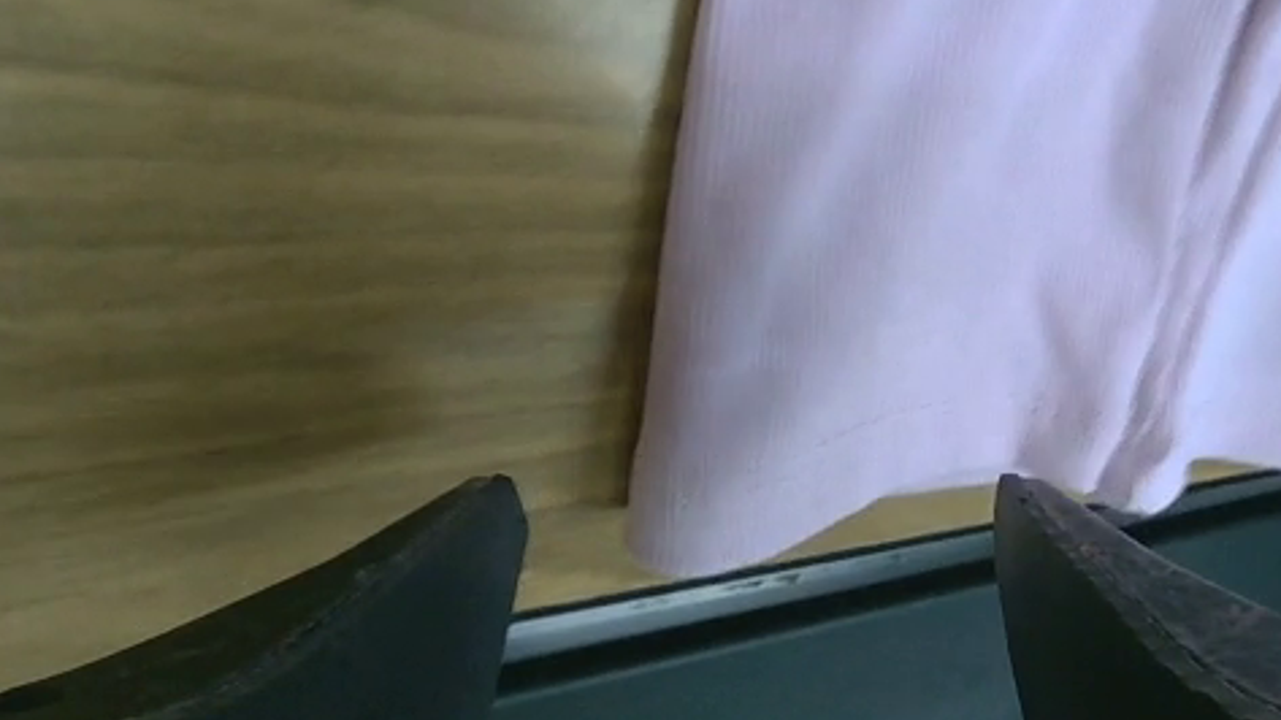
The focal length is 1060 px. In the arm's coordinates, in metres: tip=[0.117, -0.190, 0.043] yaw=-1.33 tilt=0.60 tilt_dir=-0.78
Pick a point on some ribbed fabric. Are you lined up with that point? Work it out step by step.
Ribbed fabric: at (1106, 23)
Spot straight below the gripper: (664, 389)
Offset right in the image ≈ 0.088 m
Offset up in the image ≈ 0.046 m
Image right, in the arm's axes = (cos(yaw), sin(yaw)) = (cos(-1.33), sin(-1.33)) = (0.238, -0.971)
Image up, in the arm's axes = (-sin(yaw), cos(yaw)) = (0.971, 0.238)
Move = offset right × image right + offset up × image up = 0.088 × (0.238, -0.971) + 0.046 × (0.971, 0.238) = (0.066, -0.074) m
New position = tip + move = (0.117, -0.190) + (0.066, -0.074) = (0.183, -0.264) m
Length of the move = √(0.066² + (-0.074)²) = 0.099 m
Lined up (within 0.02 m)? 0.099 ≥ 0.02, so no
